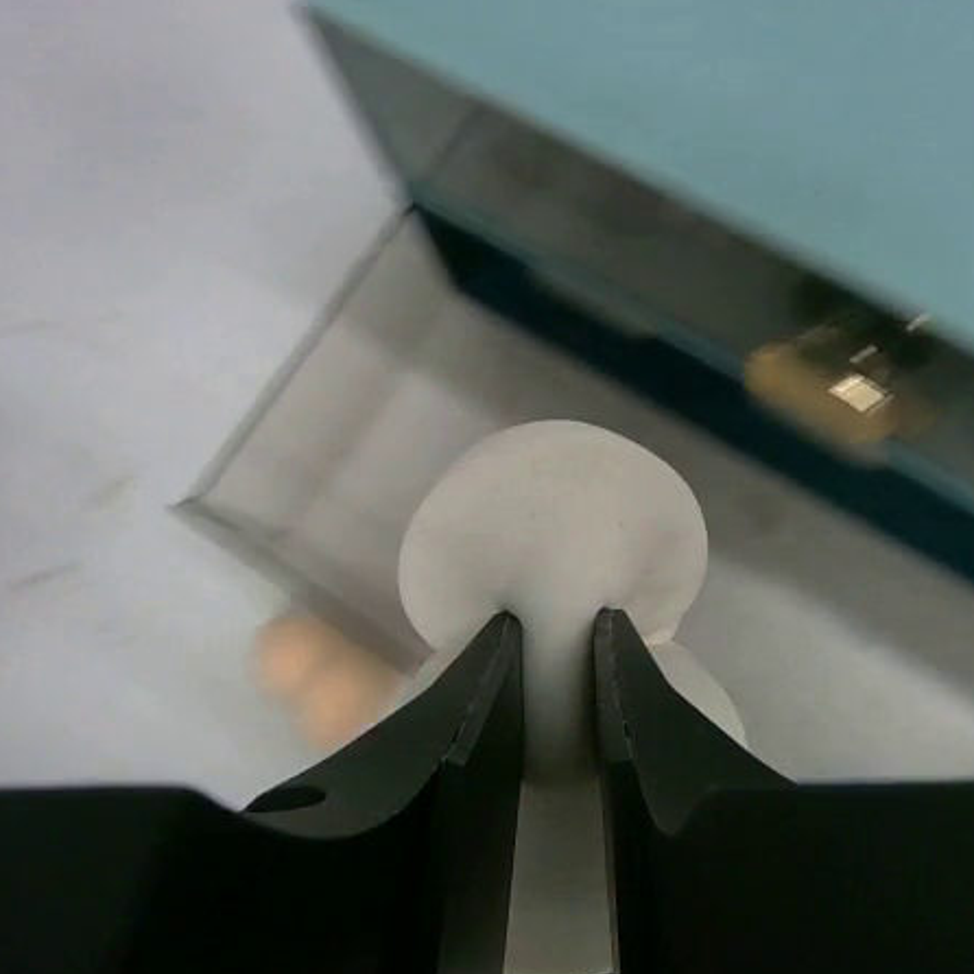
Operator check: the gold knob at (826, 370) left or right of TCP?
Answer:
Right
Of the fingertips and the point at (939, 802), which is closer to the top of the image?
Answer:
The fingertips
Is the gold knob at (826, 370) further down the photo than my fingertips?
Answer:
No
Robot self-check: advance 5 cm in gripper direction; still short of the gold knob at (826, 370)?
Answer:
Yes
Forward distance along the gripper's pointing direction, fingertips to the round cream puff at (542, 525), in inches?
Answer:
0.5 in
